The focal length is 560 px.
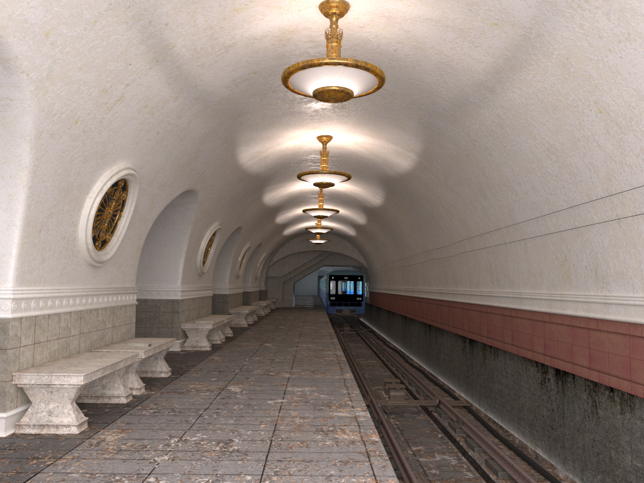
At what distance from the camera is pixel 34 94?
421cm

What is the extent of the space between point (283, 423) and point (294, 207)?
45.5 ft

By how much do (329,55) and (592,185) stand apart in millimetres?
2924

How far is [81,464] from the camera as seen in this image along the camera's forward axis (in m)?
3.94

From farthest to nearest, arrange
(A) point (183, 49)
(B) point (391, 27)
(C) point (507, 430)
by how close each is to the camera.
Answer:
(C) point (507, 430) > (B) point (391, 27) > (A) point (183, 49)

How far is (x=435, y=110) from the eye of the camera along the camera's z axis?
750 cm

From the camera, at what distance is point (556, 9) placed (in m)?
4.38

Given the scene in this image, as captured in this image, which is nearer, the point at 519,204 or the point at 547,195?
the point at 547,195

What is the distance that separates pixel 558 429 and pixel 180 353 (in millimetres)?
6455

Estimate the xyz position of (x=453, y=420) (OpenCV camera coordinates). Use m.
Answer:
(2.27, 3.10, 9.66)

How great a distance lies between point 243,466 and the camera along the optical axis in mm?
3932

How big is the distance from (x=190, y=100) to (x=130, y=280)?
2754 millimetres

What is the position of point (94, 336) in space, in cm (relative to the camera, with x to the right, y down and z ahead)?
(-266, 111, 650)

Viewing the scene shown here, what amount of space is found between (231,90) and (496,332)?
18.8ft

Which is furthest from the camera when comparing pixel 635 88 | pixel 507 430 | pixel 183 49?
pixel 507 430

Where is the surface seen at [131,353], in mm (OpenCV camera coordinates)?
(-2115, 1237, 6180)

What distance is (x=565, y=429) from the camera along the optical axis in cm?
690

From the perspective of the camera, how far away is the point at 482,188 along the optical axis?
850 centimetres

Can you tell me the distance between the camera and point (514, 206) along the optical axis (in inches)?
304

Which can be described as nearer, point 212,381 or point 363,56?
point 363,56

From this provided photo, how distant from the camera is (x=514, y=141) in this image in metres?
6.64

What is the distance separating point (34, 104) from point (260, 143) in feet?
18.4

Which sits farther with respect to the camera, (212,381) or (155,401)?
(212,381)
